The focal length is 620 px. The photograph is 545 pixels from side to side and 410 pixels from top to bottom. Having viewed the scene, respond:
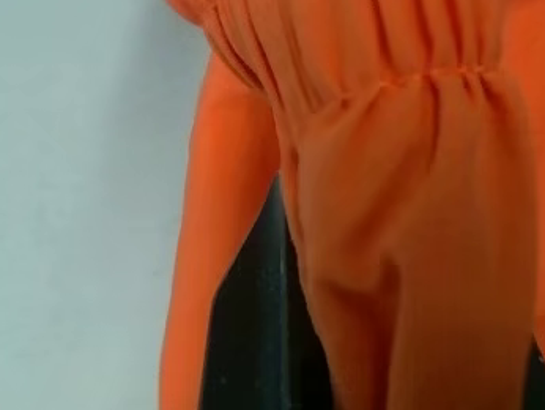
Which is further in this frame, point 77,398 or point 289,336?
point 77,398

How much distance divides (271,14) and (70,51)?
0.879 feet

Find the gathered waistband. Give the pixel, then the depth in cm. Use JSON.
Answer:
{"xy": [388, 78], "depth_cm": 6.0}

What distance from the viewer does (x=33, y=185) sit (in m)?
0.272

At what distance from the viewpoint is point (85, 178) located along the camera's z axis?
0.879 feet

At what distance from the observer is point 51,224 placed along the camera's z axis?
0.261 meters

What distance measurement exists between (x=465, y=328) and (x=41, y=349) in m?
0.205

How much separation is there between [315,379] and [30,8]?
1.034ft

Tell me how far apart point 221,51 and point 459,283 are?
0.038 metres

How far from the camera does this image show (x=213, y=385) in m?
0.065

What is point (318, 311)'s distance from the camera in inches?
2.65

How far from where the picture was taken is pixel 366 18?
0.194ft

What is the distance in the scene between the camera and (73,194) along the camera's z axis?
0.266 meters

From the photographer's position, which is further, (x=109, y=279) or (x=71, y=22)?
(x=71, y=22)

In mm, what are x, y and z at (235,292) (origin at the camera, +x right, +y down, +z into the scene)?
(-4, 9, 70)

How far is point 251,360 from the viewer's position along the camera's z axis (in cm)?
6.5

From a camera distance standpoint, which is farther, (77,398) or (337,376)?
(77,398)

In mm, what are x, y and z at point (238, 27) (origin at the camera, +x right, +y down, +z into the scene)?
(-4, -20, 68)
